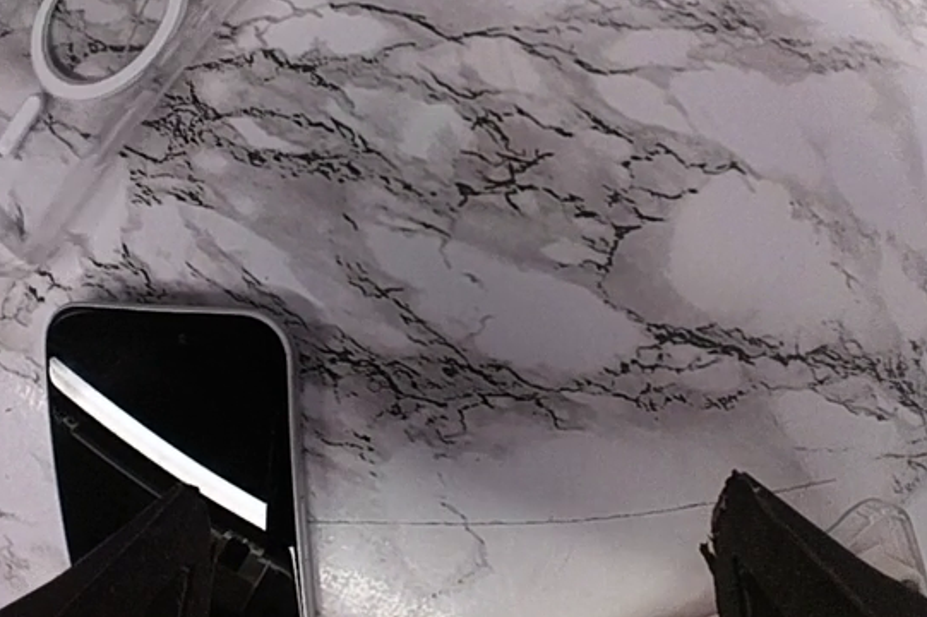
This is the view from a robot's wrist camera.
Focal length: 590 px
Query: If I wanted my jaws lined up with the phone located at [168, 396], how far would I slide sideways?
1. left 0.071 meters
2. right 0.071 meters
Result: 1. left 0.071 meters
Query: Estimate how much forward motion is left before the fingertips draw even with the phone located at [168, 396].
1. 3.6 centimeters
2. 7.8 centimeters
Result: 1. 3.6 centimeters
